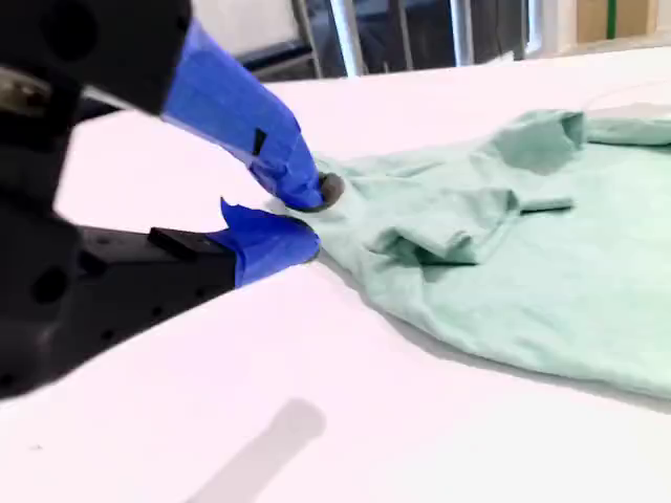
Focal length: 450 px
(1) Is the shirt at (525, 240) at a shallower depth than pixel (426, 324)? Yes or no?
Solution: no
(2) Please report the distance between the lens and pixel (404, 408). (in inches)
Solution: 4.8
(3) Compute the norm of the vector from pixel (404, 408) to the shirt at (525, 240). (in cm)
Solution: 8.6
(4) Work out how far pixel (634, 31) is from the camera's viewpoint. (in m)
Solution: 2.387
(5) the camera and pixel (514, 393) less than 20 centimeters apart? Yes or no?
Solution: yes
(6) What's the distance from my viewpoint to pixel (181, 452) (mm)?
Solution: 124
